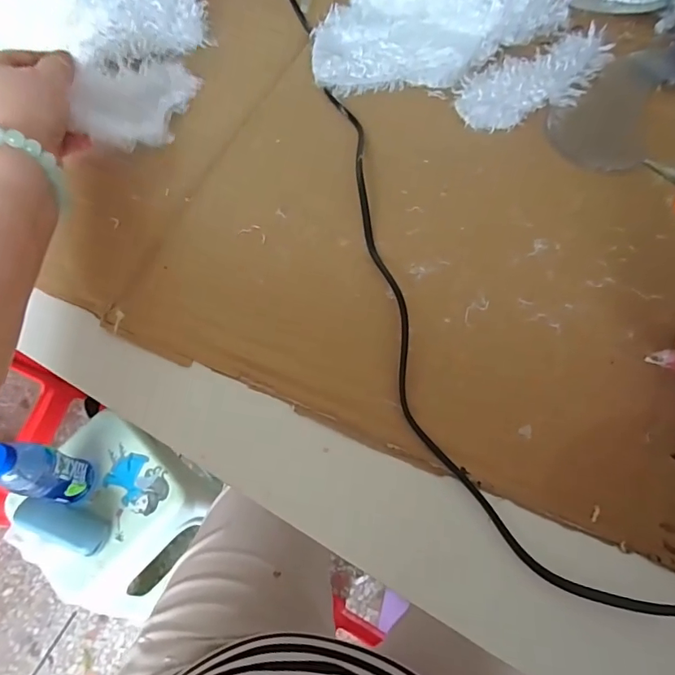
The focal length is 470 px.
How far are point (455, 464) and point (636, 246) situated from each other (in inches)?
7.69

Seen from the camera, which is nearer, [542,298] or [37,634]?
[542,298]

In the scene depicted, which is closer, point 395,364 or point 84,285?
point 395,364

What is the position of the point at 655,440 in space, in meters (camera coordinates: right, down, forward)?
(0.176, 0.057, 0.263)

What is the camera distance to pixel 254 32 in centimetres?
48.3

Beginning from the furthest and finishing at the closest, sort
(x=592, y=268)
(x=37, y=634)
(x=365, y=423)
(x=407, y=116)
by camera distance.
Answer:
(x=37, y=634), (x=407, y=116), (x=592, y=268), (x=365, y=423)

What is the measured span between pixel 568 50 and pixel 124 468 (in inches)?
32.38

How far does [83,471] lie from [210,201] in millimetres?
594

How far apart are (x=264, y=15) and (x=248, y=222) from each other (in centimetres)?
27.6

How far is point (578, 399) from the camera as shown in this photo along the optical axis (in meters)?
0.276

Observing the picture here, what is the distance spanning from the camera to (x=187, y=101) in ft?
1.369

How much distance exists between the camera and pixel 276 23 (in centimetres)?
48.6

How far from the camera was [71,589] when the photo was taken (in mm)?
723

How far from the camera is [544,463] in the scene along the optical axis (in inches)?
10.27

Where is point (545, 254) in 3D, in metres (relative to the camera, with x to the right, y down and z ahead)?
(0.140, -0.056, 0.319)

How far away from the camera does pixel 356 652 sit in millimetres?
319

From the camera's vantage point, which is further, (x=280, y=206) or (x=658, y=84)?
(x=658, y=84)

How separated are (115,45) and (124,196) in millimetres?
160

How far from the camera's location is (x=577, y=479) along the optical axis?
25.6 centimetres

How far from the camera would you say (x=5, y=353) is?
26.2 centimetres

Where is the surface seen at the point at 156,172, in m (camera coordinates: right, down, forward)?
(-0.142, -0.130, 0.372)

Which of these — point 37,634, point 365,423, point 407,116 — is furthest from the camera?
point 37,634

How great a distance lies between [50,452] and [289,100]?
60.0 cm
